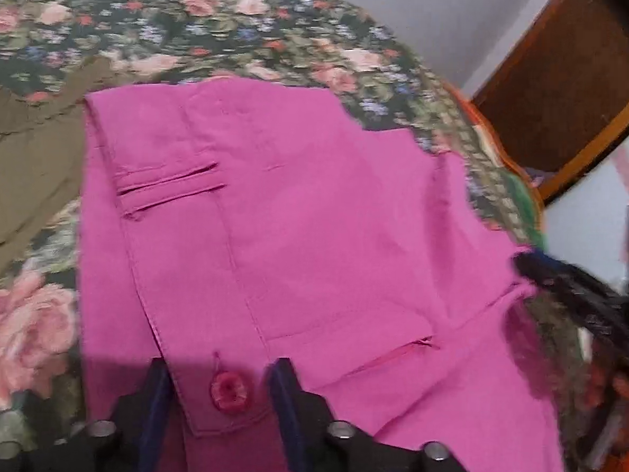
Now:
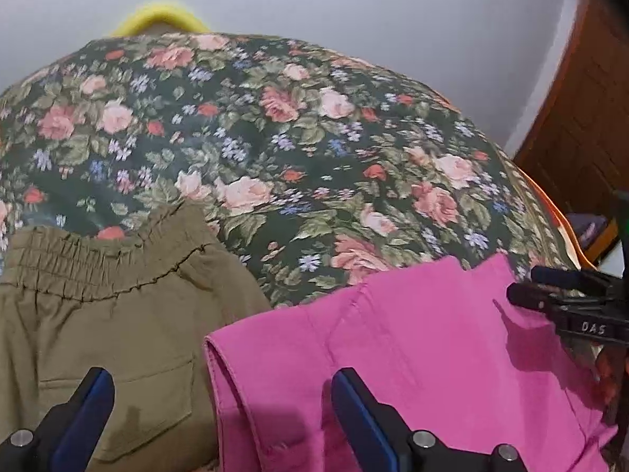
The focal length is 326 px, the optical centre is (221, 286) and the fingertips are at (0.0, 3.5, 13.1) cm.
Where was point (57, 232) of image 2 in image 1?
out of view
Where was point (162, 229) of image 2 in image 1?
[76, 75]
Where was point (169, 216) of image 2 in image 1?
[84, 67]
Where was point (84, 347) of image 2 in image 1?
[1, 168]
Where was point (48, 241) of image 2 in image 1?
out of view
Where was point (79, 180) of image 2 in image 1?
[16, 59]
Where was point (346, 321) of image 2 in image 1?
[203, 96]
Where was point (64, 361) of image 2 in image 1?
out of view
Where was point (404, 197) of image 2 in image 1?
[300, 67]
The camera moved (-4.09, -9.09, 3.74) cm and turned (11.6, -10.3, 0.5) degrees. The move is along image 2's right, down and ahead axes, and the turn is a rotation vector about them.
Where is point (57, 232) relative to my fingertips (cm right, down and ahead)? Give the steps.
Match in image 1: out of view, so can't triangulate
Depth: about 22.5 cm
Right of the camera: about -12.6 cm
Down from the camera: about -4.2 cm
From the fingertips = (right, down, depth) - fingertips = (-12.6, -4.2, 22.5) - (0.0, 3.5, 13.1) = (-12.6, -7.7, 9.4) cm
Between the fingers? no
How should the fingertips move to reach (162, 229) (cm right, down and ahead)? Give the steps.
Match in image 1: (76, 75)
Lens distortion: too large to triangulate
Depth: about 23.3 cm
Right of the camera: about -4.3 cm
Down from the camera: about -4.2 cm
From the fingertips = (right, down, depth) - fingertips = (-4.3, -4.2, 23.3) - (0.0, 3.5, 13.1) = (-4.3, -7.7, 10.2) cm
Between the fingers? no
